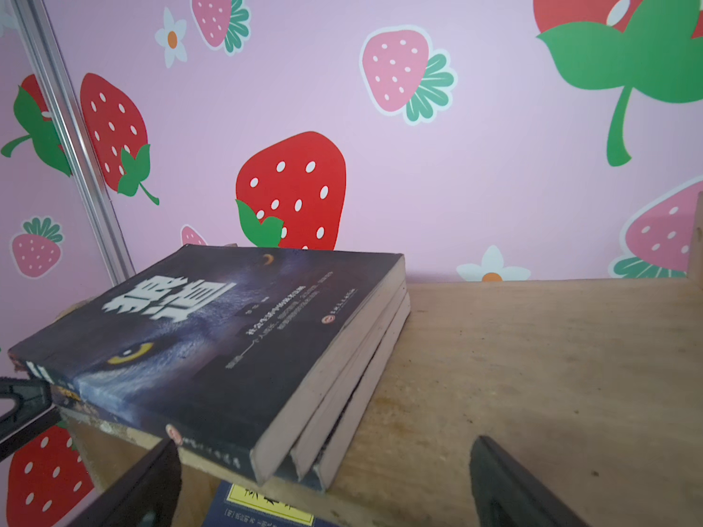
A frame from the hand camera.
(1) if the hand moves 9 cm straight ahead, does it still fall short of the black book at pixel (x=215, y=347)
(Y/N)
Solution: N
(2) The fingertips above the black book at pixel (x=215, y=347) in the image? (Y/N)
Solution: N
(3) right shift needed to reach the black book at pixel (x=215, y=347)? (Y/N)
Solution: N
